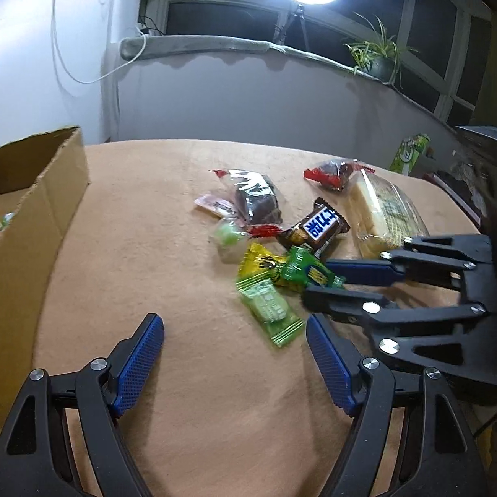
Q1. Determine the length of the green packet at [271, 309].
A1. Somewhere around 0.048 m.

